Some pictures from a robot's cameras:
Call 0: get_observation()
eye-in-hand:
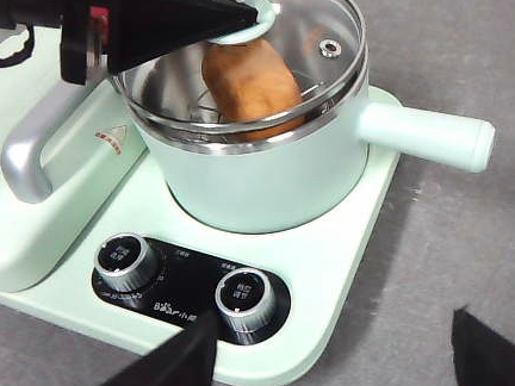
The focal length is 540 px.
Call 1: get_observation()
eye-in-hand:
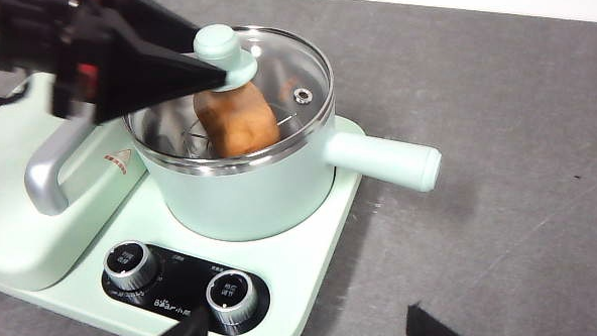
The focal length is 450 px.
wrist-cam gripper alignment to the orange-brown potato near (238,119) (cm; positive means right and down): (-4.9, -1.6)
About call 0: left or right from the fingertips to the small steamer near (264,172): left
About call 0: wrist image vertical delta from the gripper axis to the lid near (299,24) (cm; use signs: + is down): -5.1
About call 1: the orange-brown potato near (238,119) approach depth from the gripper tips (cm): 23.2
